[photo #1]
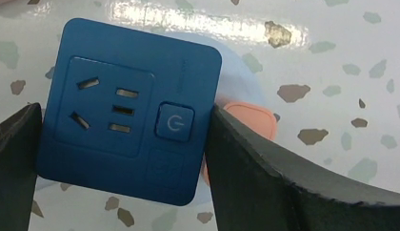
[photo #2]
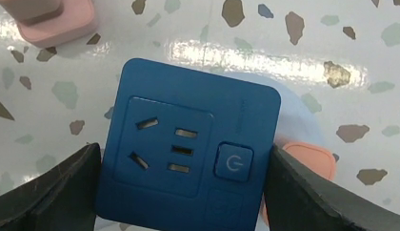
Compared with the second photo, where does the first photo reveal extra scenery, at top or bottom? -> bottom
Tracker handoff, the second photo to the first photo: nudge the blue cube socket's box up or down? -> up
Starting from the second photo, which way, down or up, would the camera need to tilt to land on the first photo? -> down
